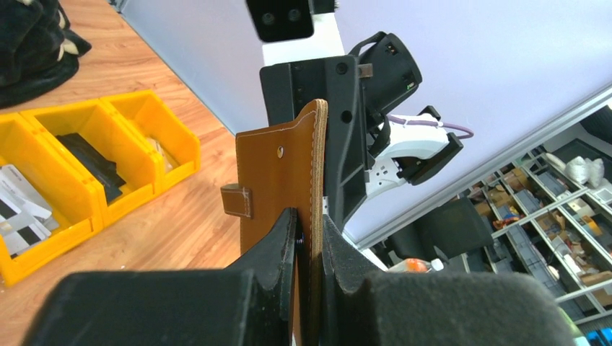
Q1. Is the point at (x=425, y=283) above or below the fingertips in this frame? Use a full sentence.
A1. The point at (x=425, y=283) appears below the fingertips in the frame.

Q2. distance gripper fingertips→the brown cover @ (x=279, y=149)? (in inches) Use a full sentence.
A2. The separation between the fingertips and the brown cover measures 1.3 in.

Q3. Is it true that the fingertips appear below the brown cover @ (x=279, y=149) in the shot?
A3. Yes.

